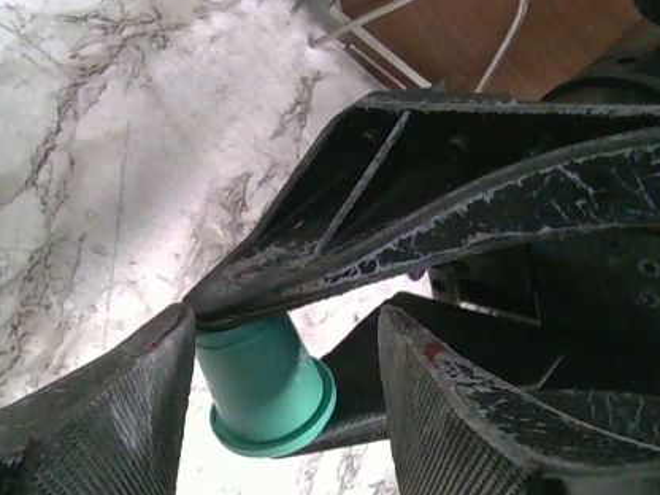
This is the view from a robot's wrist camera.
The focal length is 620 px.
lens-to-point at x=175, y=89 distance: 41.4 cm
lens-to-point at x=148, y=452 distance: 9.6 cm
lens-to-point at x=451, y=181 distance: 16.1 cm
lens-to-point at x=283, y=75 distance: 48.9 cm
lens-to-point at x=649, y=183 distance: 12.9 cm
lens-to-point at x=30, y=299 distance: 29.9 cm
